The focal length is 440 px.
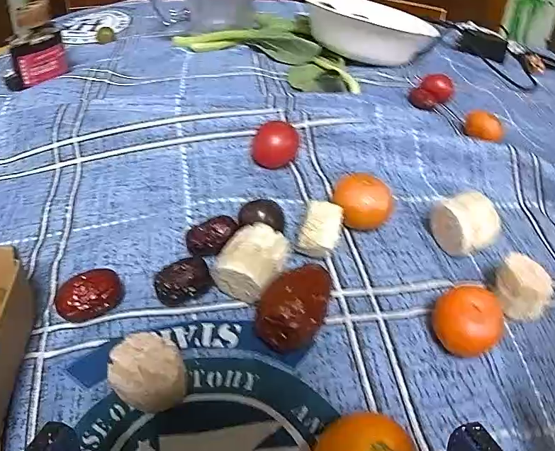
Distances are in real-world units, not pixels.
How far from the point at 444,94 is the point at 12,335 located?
1.276 ft

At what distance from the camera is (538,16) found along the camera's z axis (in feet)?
3.191

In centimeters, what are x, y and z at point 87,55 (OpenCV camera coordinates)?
(-21.5, -20.5, 44.6)

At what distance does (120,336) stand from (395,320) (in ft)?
0.415

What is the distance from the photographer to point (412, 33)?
0.384m

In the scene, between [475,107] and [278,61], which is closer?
[475,107]

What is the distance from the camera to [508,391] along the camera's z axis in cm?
16.7

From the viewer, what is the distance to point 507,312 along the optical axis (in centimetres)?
20.0

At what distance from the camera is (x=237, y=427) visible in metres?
0.152

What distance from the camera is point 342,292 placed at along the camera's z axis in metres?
0.206

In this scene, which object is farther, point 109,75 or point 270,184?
point 109,75

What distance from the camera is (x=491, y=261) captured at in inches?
9.12

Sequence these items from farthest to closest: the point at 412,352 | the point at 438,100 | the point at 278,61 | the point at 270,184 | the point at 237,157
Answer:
the point at 278,61 > the point at 438,100 > the point at 237,157 > the point at 270,184 > the point at 412,352

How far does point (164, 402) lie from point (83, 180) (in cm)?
17.5

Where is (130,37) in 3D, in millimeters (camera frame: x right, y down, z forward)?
(-177, -240, 488)

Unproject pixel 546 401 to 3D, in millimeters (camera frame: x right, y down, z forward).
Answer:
(129, 77, 164)

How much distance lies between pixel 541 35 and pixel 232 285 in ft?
4.194

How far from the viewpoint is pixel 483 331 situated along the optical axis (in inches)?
6.69

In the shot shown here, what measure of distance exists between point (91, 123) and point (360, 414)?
0.849 ft

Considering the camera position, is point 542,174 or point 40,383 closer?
point 40,383

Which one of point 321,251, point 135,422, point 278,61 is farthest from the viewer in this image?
point 278,61

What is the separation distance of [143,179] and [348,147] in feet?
0.449

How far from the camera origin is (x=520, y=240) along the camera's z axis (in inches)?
9.80
